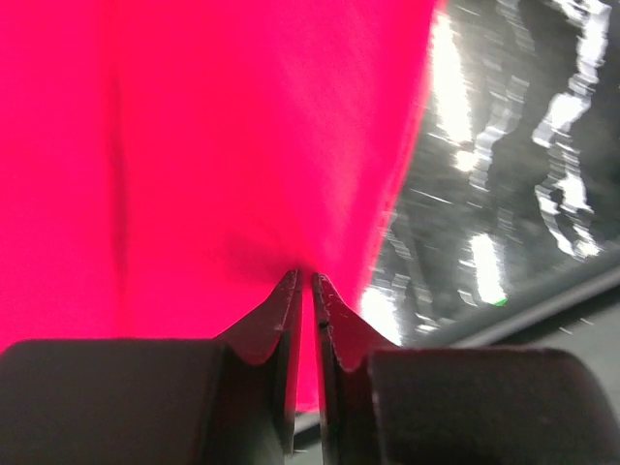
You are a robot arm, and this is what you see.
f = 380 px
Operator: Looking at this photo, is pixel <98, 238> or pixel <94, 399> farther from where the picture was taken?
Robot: The farther one is pixel <98, 238>.
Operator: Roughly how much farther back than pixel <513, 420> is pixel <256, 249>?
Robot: I'd say 11.4 cm.
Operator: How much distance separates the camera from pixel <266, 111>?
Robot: The camera is 12.5 cm from pixel <266, 111>.
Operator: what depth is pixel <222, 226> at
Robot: The camera is 13.9 cm from pixel <222, 226>.
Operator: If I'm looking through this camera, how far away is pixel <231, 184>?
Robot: Somewhere near 13.3 cm.
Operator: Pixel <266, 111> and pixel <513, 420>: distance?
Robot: About 11.4 cm apart.
